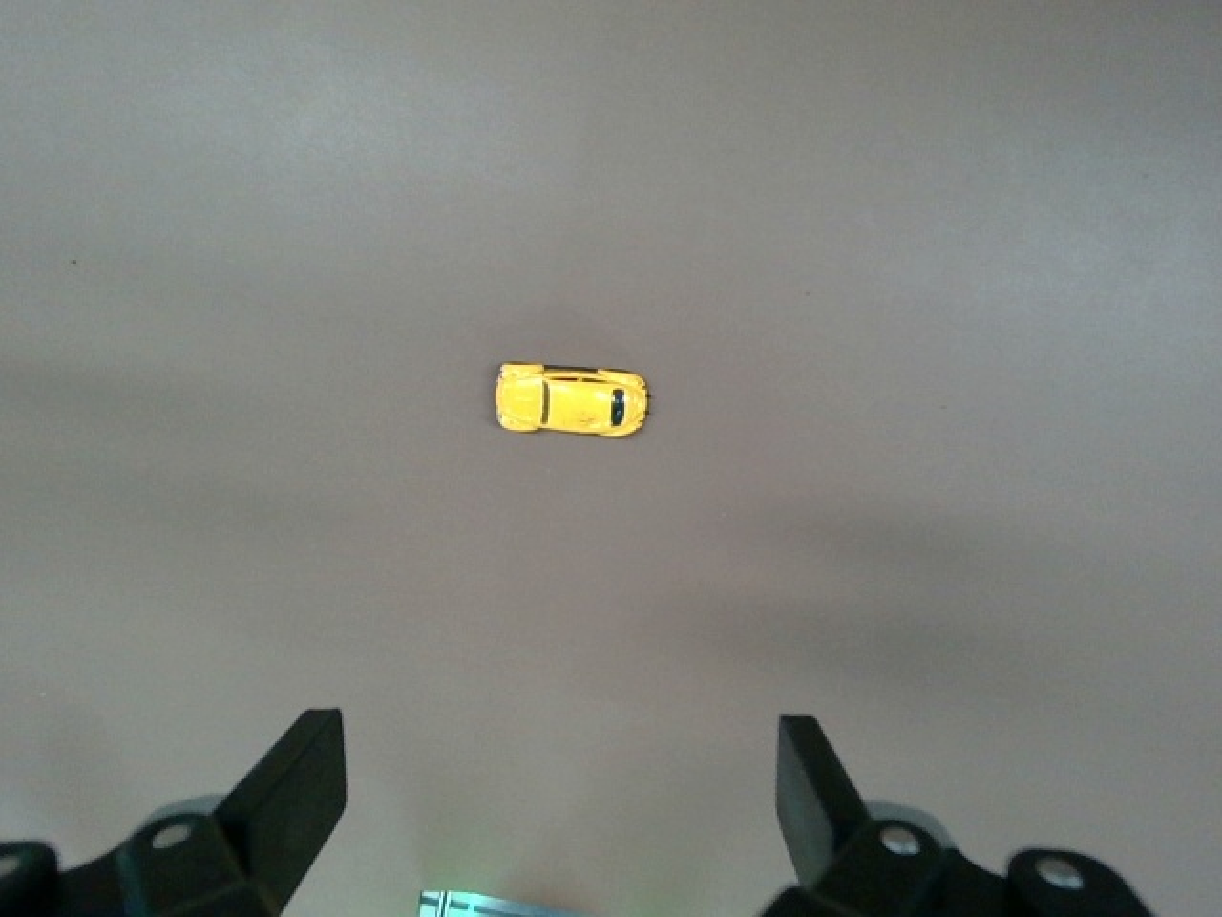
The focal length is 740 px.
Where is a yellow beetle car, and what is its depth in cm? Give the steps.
Location: (604, 402)
Opposite edges: (496, 395), (647, 404)
Size in pixels = √((647 − 496)² + (404 − 395)²) = 151 px
Real size ≈ 10.4 cm
Distance from the camera = focal length × real size / size in pixels = 740 × 10.4 / 151 = 51.0 cm
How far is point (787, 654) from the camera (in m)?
0.574
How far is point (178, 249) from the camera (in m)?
0.519
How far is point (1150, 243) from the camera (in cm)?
49.7
